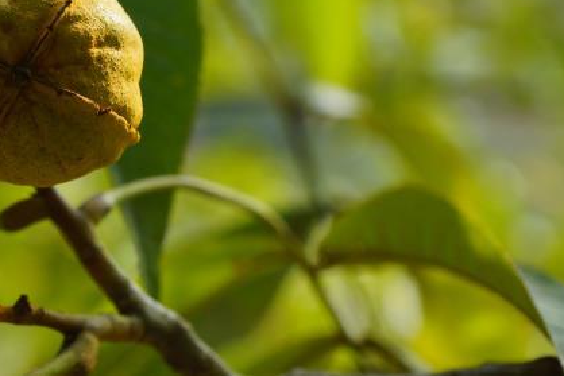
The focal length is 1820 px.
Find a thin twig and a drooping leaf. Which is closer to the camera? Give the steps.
Thin twig: pixel (19, 309), depth ≈ 25.6 cm
Drooping leaf: pixel (425, 243), depth ≈ 31.9 cm
Compare the depths: 25.6 < 31.9
Closer: thin twig
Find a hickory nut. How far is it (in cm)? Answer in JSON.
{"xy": [33, 74], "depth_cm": 25.5}
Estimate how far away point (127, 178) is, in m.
0.31
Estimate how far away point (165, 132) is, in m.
0.32
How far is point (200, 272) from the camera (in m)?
0.38
